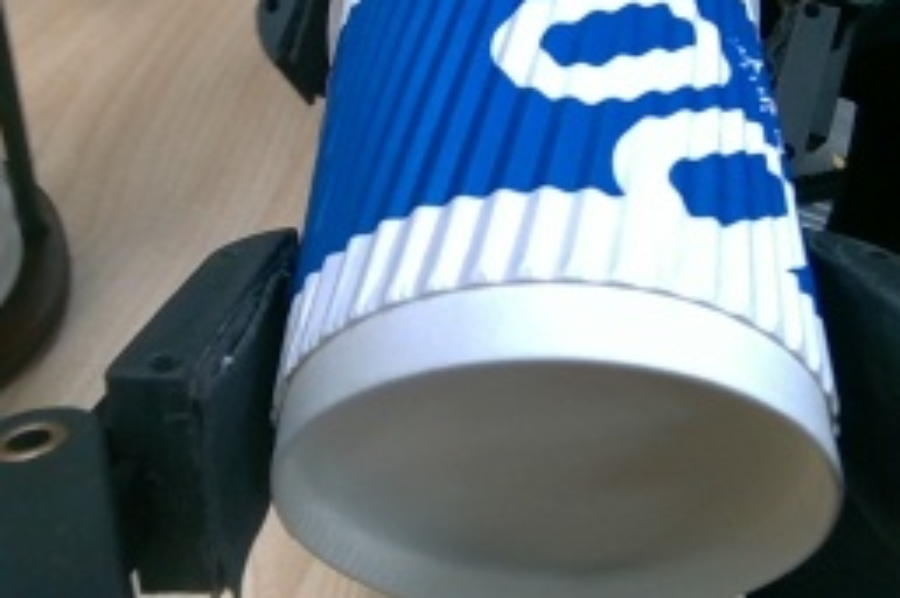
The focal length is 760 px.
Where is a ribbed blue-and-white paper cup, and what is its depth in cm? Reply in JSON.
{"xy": [558, 459], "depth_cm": 6.8}
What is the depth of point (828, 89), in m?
0.134
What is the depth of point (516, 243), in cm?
6.2
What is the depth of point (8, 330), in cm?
20.7
